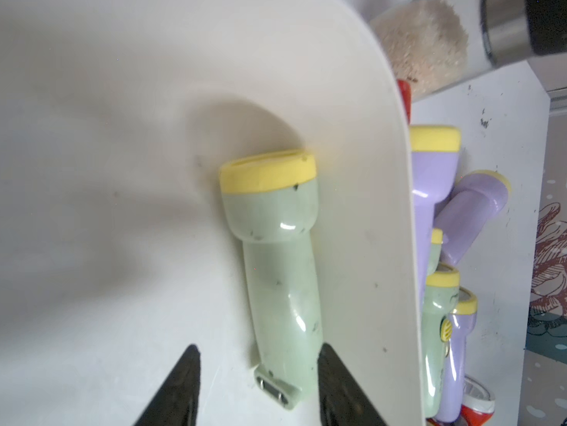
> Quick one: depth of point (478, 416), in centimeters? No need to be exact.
Roughly 29 centimeters from the viewpoint.
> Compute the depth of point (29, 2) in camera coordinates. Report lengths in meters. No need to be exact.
About 0.08 meters from the camera.
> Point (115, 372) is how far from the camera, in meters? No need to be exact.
0.11 meters from the camera.
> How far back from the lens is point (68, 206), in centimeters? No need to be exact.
Depth: 9 centimeters.
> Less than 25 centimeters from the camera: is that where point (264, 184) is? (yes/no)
yes
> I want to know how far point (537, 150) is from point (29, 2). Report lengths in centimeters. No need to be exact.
About 74 centimeters apart.
